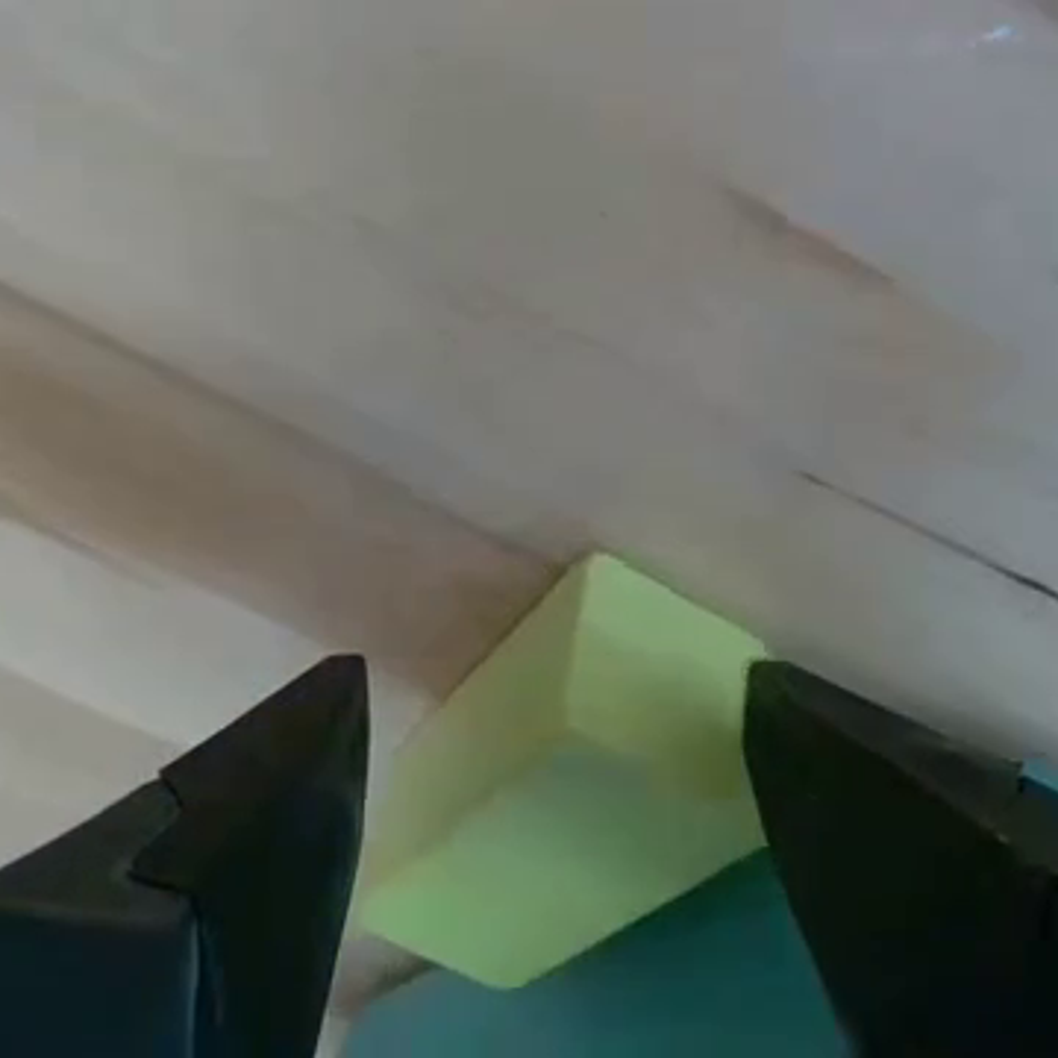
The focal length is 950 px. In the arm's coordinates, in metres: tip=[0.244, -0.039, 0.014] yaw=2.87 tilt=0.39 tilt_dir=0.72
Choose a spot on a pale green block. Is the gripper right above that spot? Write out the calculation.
Pale green block: at (565, 809)
Where the gripper would land: (561, 694)
Offset right in the image ≈ 0.002 m
Offset up in the image ≈ -0.013 m
Image right, in the arm's axes = (cos(yaw), sin(yaw)) = (cos(2.87), sin(2.87)) = (-0.963, 0.268)
Image up, in the arm's axes = (-sin(yaw), cos(yaw)) = (-0.268, -0.963)
Move = offset right × image right + offset up × image up = 0.002 × (-0.963, 0.268) + (-0.013) × (-0.268, -0.963) = (0.002, 0.013) m
Target = tip + move = (0.244, -0.039) + (0.002, 0.013) = (0.246, -0.026) m
Length of the move = √(0.002² + 0.013²) = 0.013 m
Lined up (within 0.02 m)? 0.013 < 0.02, so yes
